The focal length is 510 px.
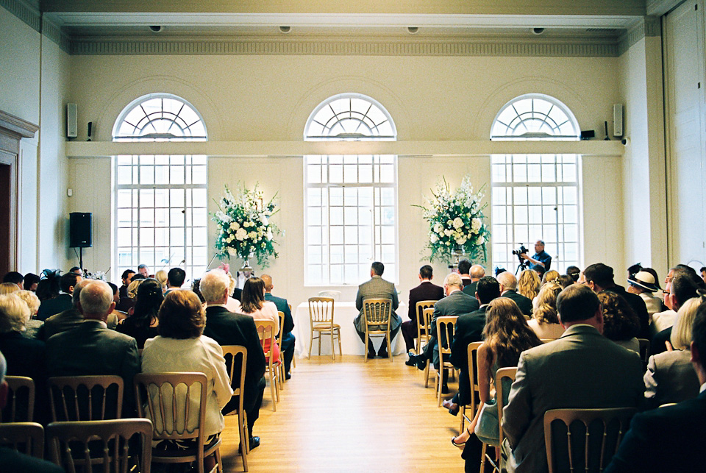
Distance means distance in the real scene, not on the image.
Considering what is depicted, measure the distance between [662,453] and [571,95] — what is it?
9.78m

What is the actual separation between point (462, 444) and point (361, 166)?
702 cm

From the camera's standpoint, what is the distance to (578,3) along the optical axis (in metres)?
8.66

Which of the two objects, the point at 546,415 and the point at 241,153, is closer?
the point at 546,415

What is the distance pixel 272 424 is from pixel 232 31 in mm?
7444

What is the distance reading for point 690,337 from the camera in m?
2.38

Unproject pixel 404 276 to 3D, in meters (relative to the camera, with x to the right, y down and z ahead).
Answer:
(0.97, 0.75, 9.57)

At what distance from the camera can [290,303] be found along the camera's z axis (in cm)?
946

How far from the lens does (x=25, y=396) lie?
258 centimetres

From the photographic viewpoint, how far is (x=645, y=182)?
8984 mm

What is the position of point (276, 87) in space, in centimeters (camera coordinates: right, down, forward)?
(-144, -282, 954)

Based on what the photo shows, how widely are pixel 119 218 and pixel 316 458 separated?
24.8ft

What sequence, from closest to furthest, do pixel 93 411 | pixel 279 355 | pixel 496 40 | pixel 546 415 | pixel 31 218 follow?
1. pixel 546 415
2. pixel 93 411
3. pixel 279 355
4. pixel 31 218
5. pixel 496 40

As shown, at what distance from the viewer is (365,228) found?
998cm

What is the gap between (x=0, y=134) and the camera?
7070 mm

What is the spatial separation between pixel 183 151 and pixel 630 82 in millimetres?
8457

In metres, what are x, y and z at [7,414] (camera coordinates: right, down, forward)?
(-1.71, 0.88, 2.50)

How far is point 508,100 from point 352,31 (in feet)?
10.7

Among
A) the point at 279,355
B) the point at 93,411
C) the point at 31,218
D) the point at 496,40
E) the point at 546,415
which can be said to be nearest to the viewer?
the point at 546,415

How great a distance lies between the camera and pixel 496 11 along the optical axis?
338 inches

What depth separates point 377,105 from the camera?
31.9 ft

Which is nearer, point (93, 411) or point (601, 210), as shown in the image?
point (93, 411)
